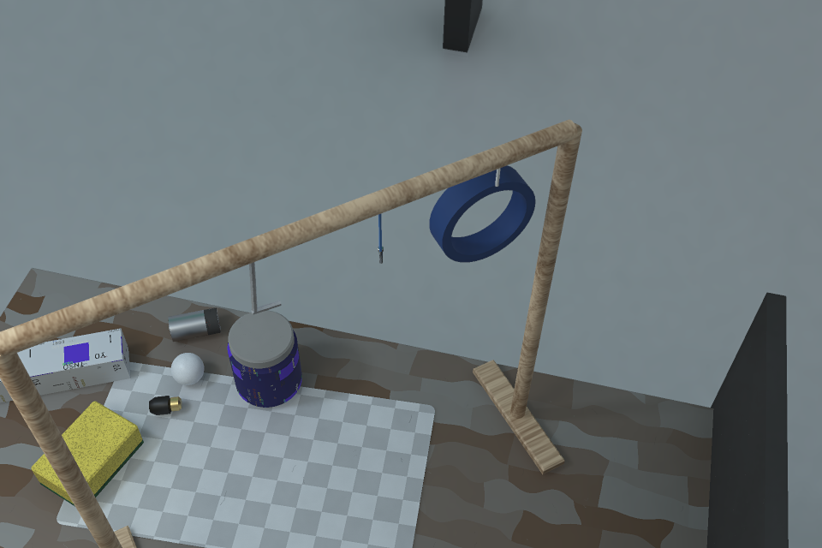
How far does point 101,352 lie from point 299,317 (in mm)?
1163

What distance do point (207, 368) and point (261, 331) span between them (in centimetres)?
13.0

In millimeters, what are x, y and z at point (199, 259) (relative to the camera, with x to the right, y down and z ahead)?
(-153, -10, 693)

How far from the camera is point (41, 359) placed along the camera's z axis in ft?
3.779

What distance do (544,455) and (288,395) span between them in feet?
1.028

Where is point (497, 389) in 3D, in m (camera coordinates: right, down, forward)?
(0.107, 0.141, 1.172)

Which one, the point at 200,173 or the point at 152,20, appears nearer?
the point at 200,173

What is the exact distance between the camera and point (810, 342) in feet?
7.513

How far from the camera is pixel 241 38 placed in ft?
9.849

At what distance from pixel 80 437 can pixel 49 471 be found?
1.93 inches

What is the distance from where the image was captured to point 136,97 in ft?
9.248

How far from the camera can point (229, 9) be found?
309.4 cm

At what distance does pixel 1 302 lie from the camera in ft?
7.658

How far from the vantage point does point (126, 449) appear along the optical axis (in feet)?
3.611

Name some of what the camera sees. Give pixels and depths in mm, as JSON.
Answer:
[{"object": "battery", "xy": [194, 324], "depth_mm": 1206}, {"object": "sponge", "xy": [93, 449], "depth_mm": 1081}]

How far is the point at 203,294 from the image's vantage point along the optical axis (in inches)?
92.79

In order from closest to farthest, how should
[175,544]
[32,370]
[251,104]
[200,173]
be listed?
[175,544]
[32,370]
[200,173]
[251,104]
